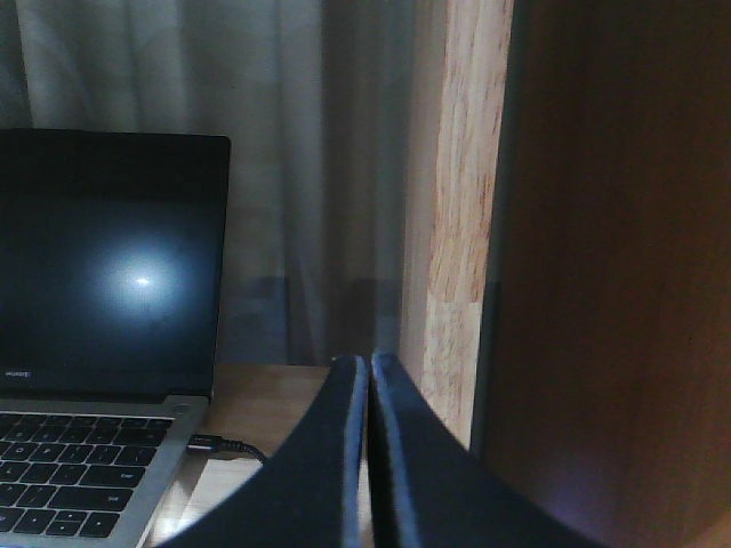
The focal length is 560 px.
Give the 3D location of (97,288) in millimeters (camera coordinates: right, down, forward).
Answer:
(-221, 27, 479)

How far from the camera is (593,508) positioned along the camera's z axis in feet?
1.441

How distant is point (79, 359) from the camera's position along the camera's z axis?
0.466 m

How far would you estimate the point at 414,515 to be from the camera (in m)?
0.064

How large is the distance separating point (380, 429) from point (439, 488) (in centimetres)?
2.3

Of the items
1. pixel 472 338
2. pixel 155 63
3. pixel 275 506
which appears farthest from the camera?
pixel 155 63

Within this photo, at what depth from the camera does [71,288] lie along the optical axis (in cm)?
47.6

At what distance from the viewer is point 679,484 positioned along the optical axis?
33.8 centimetres

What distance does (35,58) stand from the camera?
57.4 cm

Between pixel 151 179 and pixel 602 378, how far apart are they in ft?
1.320

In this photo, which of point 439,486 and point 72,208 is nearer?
point 439,486

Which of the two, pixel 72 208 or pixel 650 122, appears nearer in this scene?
pixel 650 122

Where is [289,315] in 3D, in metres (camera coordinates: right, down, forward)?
(-0.084, 0.069, 0.652)

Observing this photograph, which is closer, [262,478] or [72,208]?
[262,478]

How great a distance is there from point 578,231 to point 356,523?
429mm

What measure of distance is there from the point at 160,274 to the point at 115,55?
0.822ft

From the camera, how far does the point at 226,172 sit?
1.670 ft

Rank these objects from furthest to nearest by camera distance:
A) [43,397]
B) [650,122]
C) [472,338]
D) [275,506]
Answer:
1. [43,397]
2. [650,122]
3. [472,338]
4. [275,506]

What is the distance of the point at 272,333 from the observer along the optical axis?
655 millimetres

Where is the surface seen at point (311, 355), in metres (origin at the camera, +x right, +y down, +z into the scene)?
(-0.060, 0.117, 0.663)

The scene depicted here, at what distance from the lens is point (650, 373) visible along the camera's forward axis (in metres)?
0.367

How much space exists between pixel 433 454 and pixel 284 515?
25 mm

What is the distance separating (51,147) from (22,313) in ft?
0.487
